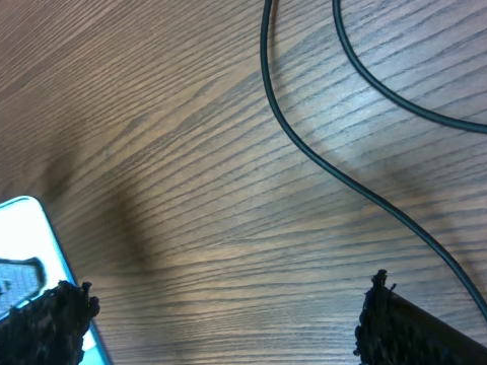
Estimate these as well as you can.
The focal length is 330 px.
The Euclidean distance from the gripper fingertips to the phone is 16.7 centimetres.
